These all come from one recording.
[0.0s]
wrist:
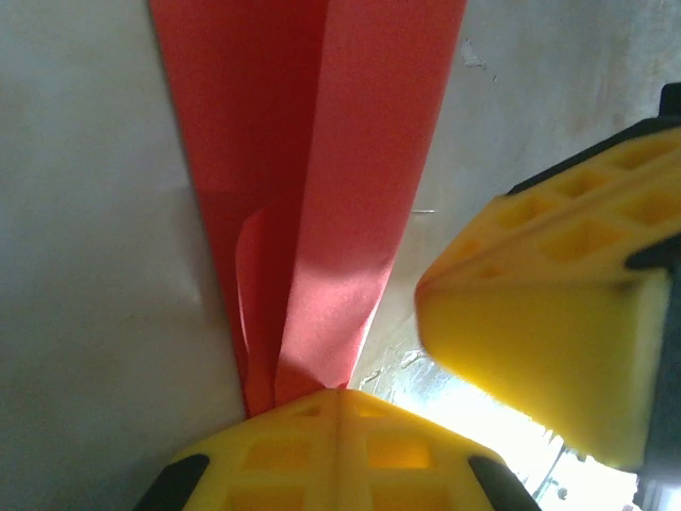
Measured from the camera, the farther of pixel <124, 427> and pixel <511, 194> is pixel <511, 194>.
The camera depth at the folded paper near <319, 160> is 7.3 centimetres.
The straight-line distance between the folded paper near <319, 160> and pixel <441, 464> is 5.2 centimetres.
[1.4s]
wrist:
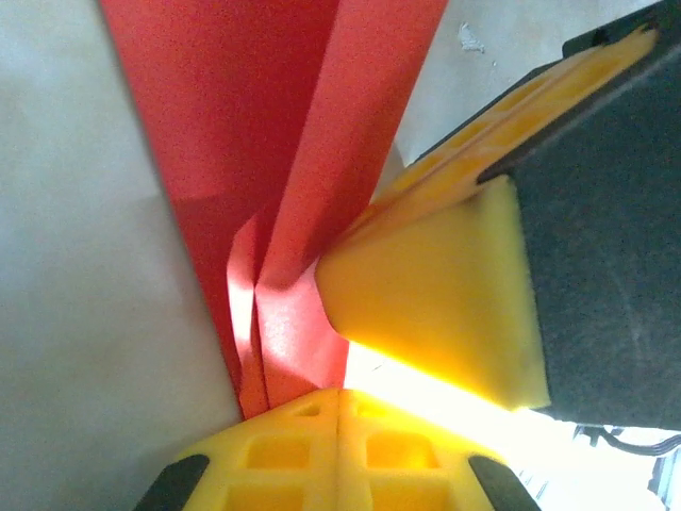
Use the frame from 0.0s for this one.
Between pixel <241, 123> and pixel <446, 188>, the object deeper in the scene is pixel <446, 188>.
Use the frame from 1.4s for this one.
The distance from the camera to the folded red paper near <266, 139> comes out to 6.6 centimetres.
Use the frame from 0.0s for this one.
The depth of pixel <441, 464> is 6.2 centimetres.
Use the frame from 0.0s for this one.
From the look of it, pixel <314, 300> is 7.9 centimetres from the camera.
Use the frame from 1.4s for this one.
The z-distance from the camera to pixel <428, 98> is 9.9 centimetres.
